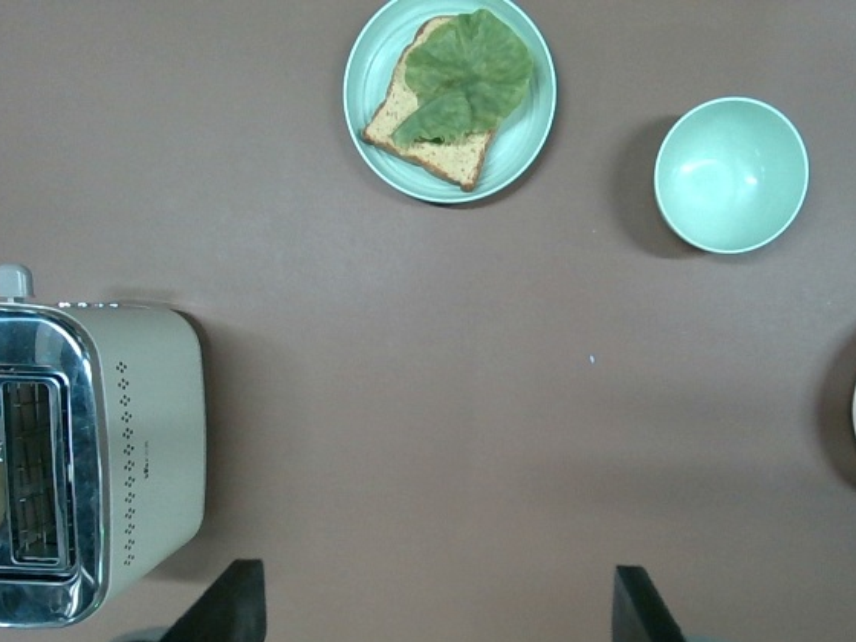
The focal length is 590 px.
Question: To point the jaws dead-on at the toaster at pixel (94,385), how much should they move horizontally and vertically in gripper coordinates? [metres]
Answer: Move 0.276 m to the left and 0.029 m up.

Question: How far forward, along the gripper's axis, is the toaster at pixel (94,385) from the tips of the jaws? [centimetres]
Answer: 27.6 cm more.

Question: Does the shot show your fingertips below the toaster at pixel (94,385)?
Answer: Yes.

